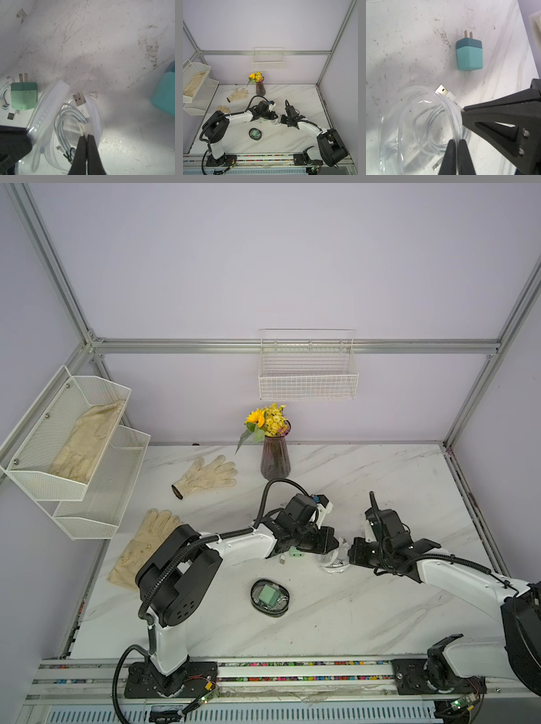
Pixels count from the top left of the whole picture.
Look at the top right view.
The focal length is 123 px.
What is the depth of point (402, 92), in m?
0.145
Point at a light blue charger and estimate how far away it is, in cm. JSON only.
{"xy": [468, 54], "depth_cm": 18.9}
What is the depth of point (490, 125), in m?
0.142
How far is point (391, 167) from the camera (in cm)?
13.1
